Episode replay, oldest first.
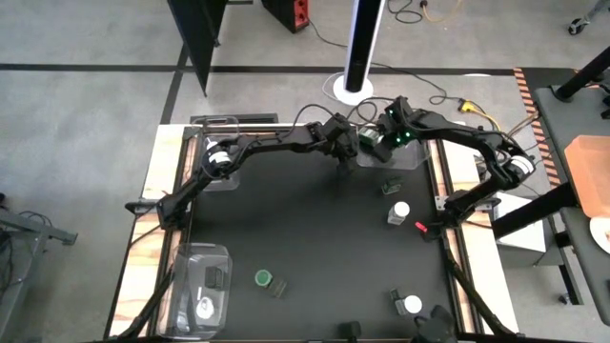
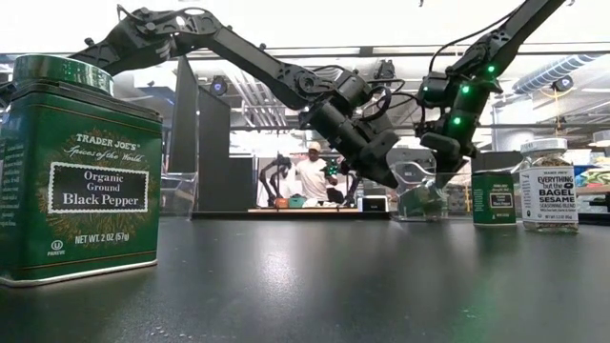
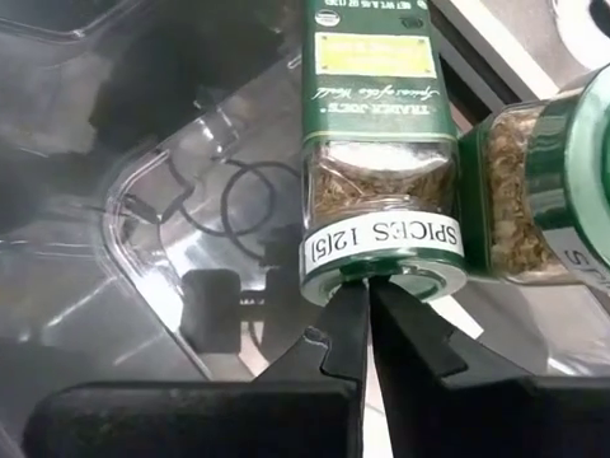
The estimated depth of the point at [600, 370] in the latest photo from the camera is 6.7 inches.
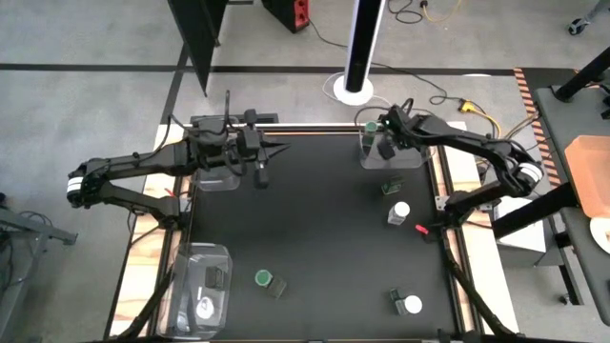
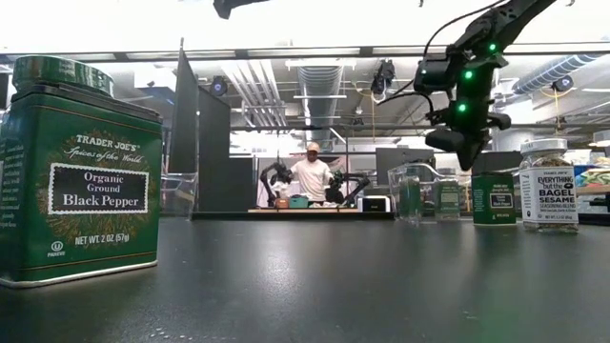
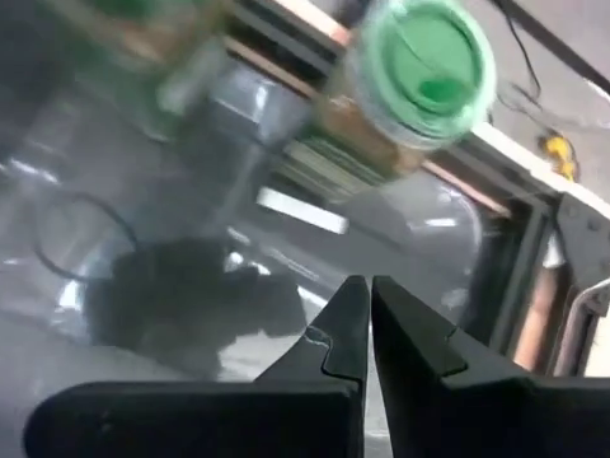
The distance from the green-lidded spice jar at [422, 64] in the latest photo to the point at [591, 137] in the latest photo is 64.6 inches.
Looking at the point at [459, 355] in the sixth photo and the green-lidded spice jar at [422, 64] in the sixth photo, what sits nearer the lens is the point at [459, 355] in the sixth photo.
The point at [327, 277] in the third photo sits 3.9 inches from the camera.
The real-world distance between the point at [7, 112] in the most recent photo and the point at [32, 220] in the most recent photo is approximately 1.8 inches.
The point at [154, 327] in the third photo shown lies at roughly 7.0 inches from the camera.
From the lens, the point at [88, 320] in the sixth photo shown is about 7.2 inches away.
